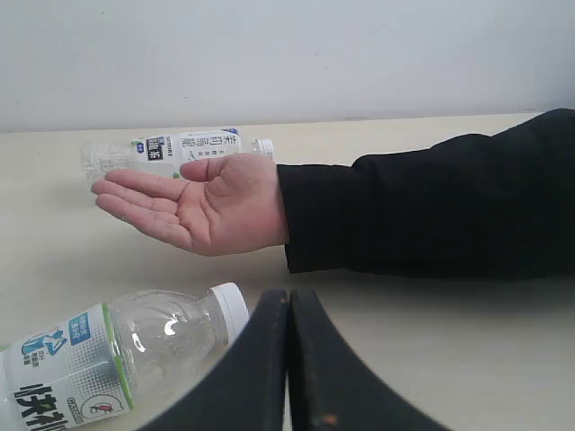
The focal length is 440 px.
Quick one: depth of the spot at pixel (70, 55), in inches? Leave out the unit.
24.7
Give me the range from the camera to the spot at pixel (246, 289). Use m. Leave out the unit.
0.389
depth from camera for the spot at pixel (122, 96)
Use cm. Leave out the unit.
66.5
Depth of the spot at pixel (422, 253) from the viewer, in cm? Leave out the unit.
31.8
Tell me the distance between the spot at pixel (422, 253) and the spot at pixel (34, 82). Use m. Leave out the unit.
0.603
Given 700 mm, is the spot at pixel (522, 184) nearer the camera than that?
yes
